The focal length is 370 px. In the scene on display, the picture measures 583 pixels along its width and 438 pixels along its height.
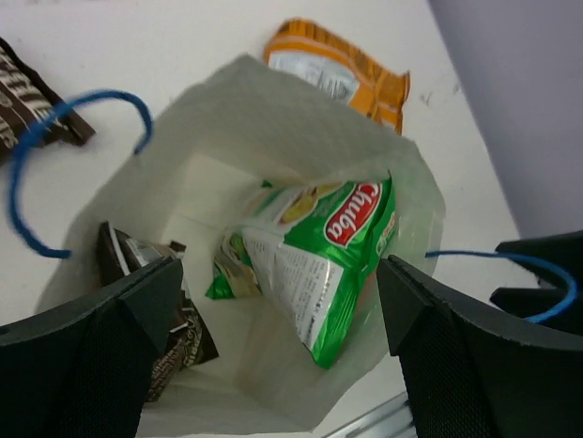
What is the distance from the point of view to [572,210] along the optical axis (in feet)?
2.09

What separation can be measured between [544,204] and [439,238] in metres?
0.52

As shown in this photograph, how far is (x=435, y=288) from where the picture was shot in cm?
10.9

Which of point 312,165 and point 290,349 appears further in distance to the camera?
point 312,165

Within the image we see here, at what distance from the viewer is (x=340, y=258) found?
12.17 inches

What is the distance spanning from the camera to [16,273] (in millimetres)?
423

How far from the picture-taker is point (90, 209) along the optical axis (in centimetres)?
22.3

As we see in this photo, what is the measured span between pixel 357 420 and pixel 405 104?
52.2 centimetres

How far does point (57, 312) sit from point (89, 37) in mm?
538

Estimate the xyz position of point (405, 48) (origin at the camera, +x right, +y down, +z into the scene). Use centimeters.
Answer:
(21.2, -31.9, 68.0)

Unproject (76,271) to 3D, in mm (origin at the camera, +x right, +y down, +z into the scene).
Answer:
(-138, 34, 235)

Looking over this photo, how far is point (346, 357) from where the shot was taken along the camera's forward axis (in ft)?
0.96

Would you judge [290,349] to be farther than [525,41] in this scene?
No

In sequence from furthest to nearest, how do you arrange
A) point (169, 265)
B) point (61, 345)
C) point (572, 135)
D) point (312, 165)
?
point (572, 135) → point (312, 165) → point (169, 265) → point (61, 345)

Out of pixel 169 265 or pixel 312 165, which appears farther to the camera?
pixel 312 165

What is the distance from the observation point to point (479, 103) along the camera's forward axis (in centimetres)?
74.5

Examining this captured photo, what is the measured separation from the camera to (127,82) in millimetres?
506

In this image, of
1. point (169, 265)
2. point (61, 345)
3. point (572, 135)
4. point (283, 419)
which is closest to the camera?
point (61, 345)

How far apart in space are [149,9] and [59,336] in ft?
1.93

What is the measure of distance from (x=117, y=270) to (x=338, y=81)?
1.371 ft

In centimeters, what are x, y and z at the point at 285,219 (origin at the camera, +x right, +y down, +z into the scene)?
(-0.5, 0.0, 36.0)

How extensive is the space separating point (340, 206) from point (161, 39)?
15.74 inches

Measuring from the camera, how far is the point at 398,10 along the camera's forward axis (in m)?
0.69
